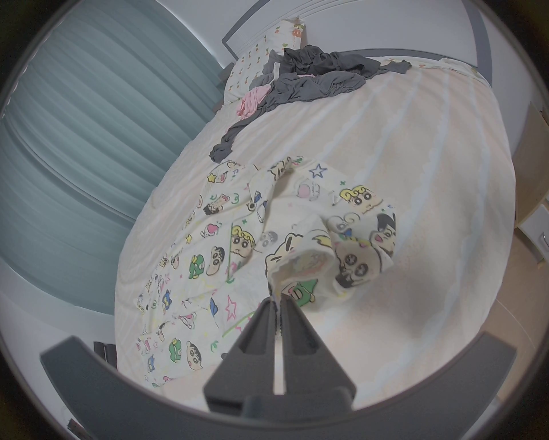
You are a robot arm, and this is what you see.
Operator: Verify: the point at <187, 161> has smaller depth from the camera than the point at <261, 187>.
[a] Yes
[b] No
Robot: [b] No
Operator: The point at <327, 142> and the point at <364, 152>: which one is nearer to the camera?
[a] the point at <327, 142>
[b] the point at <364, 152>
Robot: [b] the point at <364, 152>
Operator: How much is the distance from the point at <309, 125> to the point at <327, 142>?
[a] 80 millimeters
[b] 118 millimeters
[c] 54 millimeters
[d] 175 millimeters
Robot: [a] 80 millimeters
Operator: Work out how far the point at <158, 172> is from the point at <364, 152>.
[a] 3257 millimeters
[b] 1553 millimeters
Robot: [b] 1553 millimeters
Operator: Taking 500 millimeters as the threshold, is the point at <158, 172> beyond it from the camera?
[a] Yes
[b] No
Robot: [a] Yes
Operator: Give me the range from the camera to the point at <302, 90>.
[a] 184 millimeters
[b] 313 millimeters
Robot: [b] 313 millimeters
